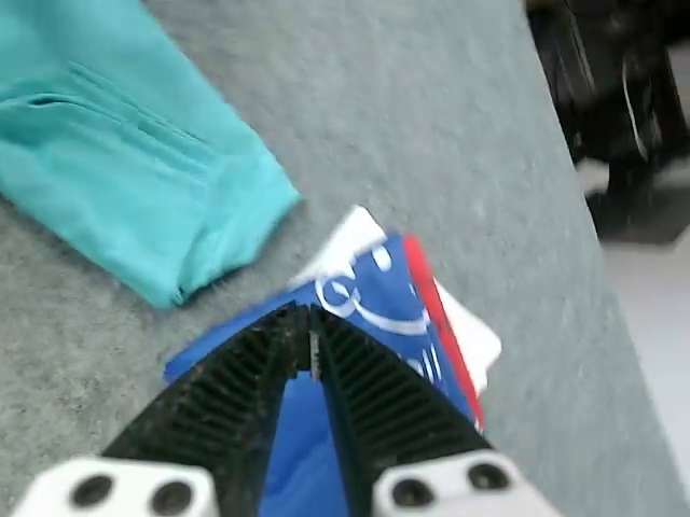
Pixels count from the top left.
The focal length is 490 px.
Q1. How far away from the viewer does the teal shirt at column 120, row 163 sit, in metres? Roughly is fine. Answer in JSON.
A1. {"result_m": 0.28}

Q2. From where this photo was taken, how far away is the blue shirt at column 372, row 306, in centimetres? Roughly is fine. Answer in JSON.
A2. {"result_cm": 30}

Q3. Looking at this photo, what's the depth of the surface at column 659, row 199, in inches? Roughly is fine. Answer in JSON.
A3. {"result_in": 48}

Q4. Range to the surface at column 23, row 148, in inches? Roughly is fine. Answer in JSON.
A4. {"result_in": 10}

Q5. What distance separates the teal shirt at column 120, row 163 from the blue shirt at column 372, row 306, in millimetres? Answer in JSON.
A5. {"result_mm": 167}

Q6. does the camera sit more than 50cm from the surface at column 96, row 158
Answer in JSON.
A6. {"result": false}

